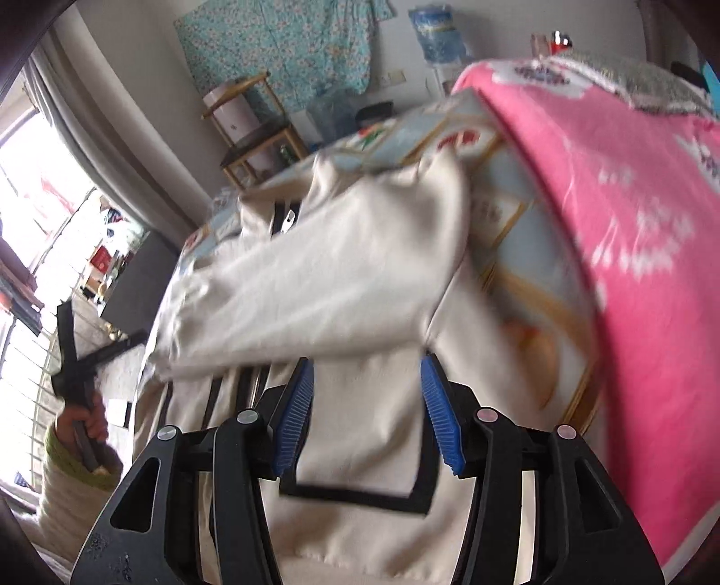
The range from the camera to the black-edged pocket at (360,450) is 6.6 inches.
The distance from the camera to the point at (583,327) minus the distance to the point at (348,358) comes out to -2.5 inches.
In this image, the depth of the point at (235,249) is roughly 13.8 inches.
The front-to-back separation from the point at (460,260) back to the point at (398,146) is 6.7 inches.
